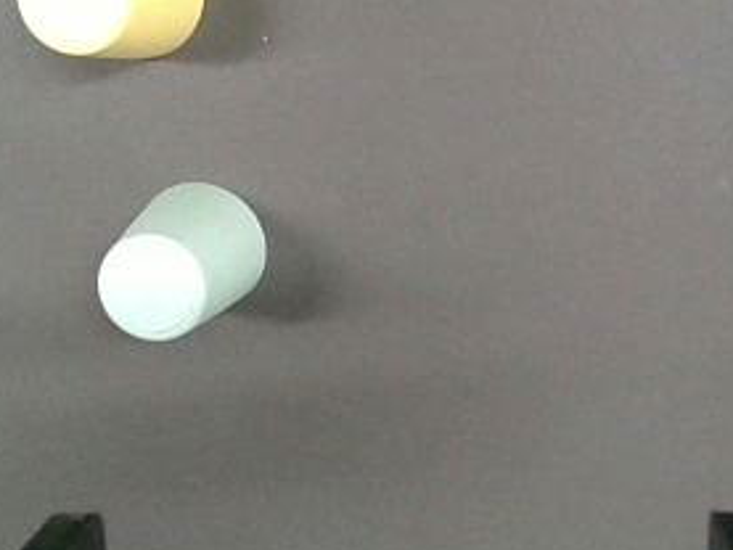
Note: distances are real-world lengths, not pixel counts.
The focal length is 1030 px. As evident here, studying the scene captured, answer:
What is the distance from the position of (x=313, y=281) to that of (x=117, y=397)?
0.145 metres

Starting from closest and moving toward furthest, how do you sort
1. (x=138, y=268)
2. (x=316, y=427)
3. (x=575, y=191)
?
1. (x=138, y=268)
2. (x=575, y=191)
3. (x=316, y=427)

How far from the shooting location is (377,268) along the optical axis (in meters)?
0.598

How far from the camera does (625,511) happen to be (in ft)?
2.042

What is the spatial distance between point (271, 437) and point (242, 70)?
0.223 meters

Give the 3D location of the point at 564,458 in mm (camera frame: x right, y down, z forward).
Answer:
(120, 110, 617)

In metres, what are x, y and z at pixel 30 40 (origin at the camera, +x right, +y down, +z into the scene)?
(-0.189, -0.133, 0.586)

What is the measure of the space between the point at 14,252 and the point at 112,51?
0.552 ft

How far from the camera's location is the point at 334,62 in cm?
56.4

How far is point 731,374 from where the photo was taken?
0.586 m

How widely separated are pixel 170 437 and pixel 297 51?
0.825ft

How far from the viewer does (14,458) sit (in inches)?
26.34

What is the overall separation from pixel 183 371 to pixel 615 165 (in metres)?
0.284

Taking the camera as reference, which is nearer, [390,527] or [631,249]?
[631,249]

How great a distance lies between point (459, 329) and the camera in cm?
60.2

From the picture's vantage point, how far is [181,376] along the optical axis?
2.088ft

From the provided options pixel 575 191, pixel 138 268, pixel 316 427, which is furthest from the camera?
pixel 316 427

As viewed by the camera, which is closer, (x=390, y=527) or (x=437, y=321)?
(x=437, y=321)

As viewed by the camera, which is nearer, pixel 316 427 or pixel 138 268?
pixel 138 268

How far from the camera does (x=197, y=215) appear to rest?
0.560m

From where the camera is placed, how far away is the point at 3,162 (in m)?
0.611

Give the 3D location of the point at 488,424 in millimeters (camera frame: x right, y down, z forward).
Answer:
(74, 88, 618)

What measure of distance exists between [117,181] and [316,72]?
0.440ft
